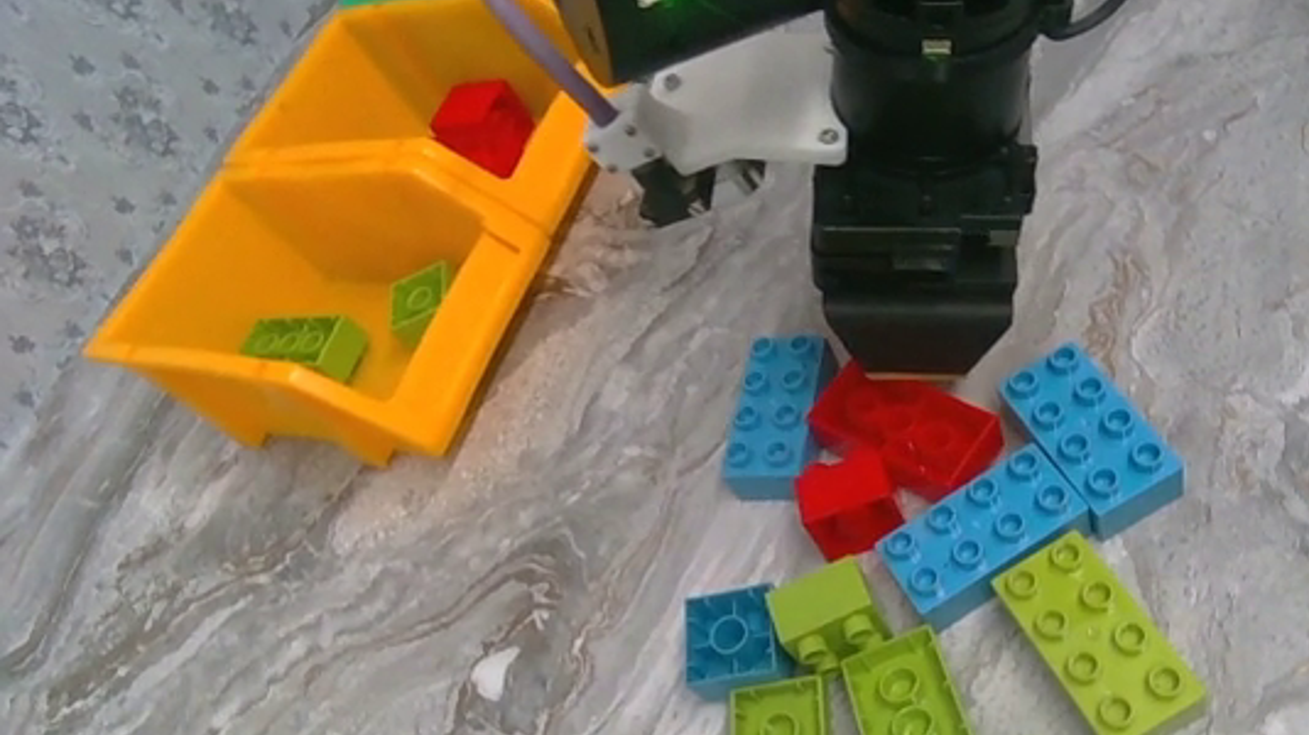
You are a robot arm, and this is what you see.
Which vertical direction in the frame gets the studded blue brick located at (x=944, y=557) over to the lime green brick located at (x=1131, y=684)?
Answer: down
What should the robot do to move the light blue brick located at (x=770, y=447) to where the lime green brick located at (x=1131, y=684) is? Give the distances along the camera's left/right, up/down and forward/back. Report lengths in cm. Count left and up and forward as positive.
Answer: (-10.5, -7.2, -8.1)
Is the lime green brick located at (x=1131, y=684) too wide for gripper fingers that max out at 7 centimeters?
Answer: No.
